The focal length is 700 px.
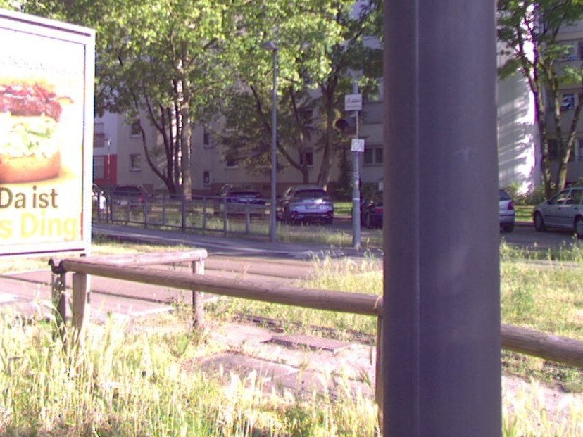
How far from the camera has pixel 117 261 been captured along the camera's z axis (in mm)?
5081

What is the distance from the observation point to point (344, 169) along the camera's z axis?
46.2 m

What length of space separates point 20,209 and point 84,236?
2.34 ft

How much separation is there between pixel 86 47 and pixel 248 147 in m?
41.0

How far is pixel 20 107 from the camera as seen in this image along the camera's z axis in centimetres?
546

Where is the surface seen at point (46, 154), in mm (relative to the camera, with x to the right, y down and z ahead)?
(-2060, -520, 5674)

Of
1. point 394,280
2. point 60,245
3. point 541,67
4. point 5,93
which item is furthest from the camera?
point 541,67

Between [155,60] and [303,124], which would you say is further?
[303,124]

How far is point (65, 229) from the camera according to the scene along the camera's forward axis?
588cm

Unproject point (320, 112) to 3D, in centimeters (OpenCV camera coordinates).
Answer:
(165, -624, 4296)

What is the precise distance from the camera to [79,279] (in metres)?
9.91

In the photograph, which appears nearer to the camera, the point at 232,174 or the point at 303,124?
the point at 303,124

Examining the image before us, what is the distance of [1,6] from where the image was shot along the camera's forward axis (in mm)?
5266

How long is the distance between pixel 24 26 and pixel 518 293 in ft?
19.9

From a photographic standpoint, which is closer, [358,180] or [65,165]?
[65,165]

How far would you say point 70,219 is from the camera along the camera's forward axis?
592cm

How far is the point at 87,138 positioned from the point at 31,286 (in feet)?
13.1

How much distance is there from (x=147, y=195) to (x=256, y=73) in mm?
16072

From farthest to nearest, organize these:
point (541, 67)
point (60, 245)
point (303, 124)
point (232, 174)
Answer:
point (232, 174)
point (303, 124)
point (541, 67)
point (60, 245)

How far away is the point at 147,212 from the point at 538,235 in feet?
39.5

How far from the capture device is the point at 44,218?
5681 mm

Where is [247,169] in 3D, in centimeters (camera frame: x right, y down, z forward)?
(-296, -315, 4610)

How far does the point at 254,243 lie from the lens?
16.5 meters
